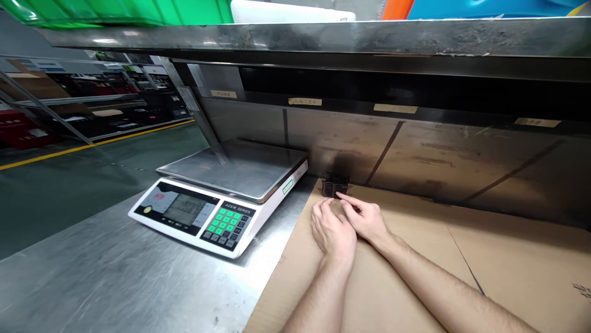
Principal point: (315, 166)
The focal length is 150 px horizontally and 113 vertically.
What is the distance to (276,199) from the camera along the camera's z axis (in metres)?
0.312

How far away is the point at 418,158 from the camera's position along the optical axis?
0.352 m

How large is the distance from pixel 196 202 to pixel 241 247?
0.486ft

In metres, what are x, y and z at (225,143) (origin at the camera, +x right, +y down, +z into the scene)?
(-0.305, -0.103, 0.497)

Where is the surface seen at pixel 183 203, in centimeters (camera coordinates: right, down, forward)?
(-26.5, 9.9, 29.4)

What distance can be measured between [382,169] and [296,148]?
25.5 cm

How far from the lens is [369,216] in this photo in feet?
0.956

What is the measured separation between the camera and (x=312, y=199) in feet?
1.313

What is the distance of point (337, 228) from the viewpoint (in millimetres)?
274

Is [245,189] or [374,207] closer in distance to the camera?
[245,189]

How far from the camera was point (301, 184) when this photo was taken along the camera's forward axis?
0.463 m

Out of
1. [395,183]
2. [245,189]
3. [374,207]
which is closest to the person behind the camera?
[245,189]

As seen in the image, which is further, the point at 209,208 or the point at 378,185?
the point at 378,185

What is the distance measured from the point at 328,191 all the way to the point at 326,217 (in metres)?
0.110

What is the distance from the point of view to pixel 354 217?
292mm

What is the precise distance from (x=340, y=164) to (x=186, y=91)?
1.598ft

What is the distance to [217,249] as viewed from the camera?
0.245 metres

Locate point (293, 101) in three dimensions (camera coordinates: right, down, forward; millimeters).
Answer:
(-49, -185, 317)

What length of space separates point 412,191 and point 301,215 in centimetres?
33.4

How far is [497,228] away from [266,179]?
57.4 cm

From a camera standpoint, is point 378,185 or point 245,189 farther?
point 378,185

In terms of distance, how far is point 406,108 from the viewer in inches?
11.04

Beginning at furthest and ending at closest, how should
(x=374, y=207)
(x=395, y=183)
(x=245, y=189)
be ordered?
(x=395, y=183)
(x=374, y=207)
(x=245, y=189)
